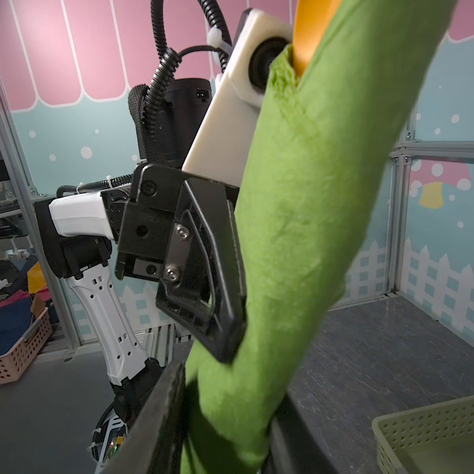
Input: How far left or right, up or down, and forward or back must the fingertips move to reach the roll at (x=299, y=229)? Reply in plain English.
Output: Approximately 1.9cm right, 6.0cm up and 0.8cm back.
